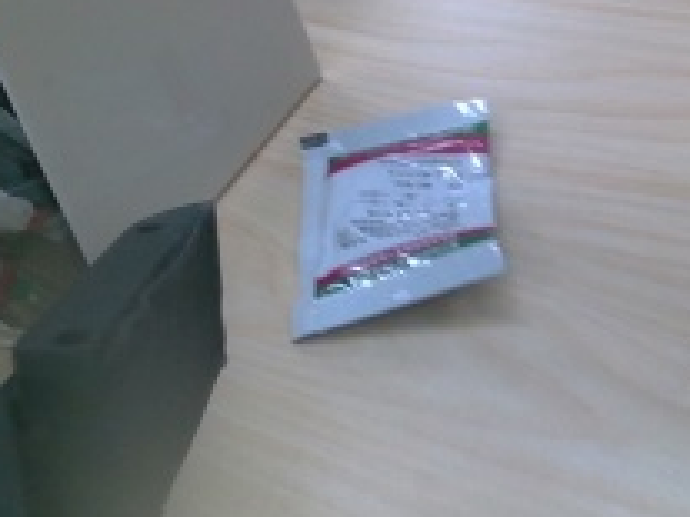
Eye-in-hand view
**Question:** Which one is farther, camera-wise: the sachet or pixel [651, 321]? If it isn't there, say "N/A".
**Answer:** the sachet

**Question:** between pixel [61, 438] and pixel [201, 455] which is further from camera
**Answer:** pixel [201, 455]

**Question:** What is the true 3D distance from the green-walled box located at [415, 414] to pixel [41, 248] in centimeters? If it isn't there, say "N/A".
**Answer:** N/A

